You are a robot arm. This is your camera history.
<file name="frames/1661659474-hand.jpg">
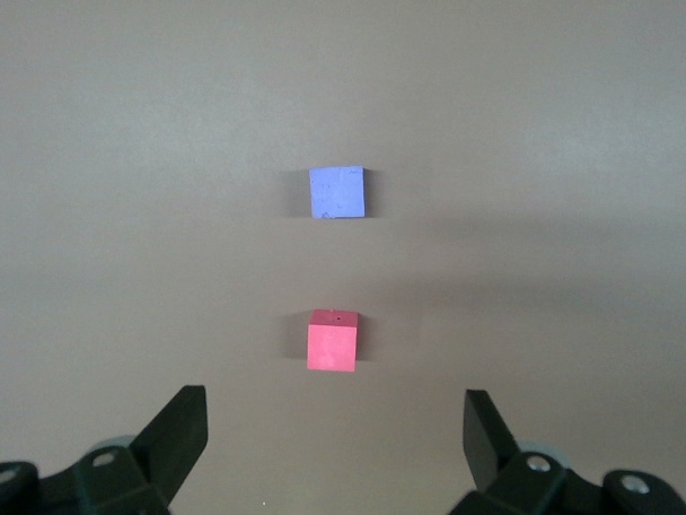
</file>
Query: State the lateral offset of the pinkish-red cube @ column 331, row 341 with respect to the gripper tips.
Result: Probably 29 millimetres left.
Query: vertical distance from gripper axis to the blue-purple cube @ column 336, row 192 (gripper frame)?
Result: It's 97 millimetres up.
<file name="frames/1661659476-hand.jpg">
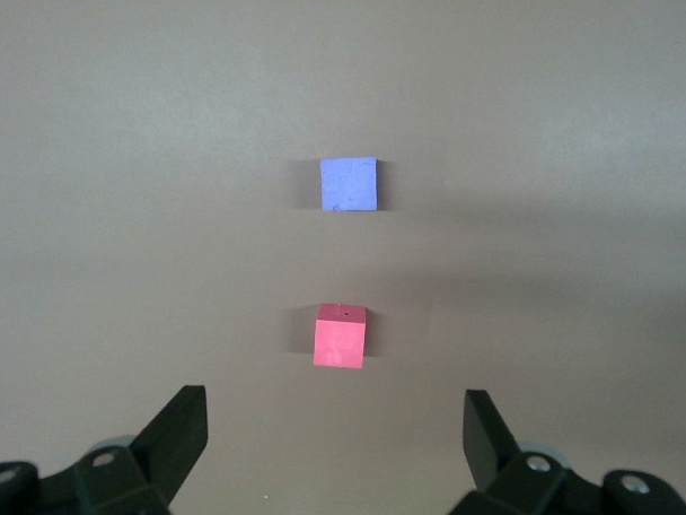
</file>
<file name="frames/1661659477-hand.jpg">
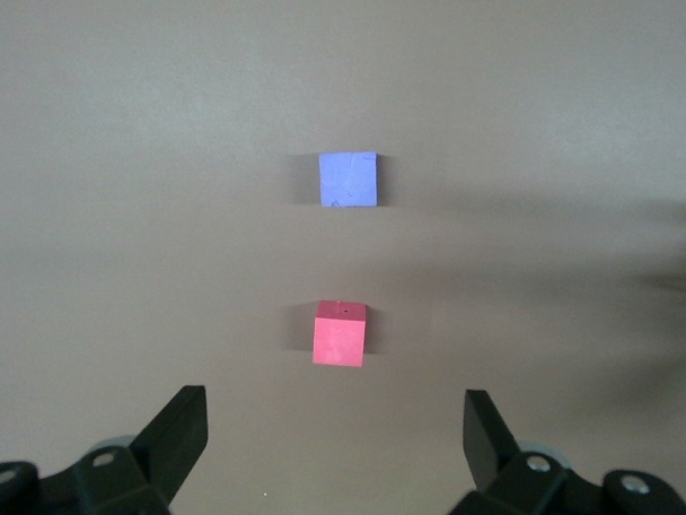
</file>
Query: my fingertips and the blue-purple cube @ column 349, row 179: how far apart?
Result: About 343 millimetres straight-line.
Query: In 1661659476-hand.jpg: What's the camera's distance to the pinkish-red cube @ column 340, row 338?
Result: Estimated at 528 millimetres.
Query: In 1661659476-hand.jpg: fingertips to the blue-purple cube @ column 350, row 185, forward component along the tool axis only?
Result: About 337 millimetres.
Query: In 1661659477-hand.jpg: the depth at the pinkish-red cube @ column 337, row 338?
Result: Around 520 millimetres.
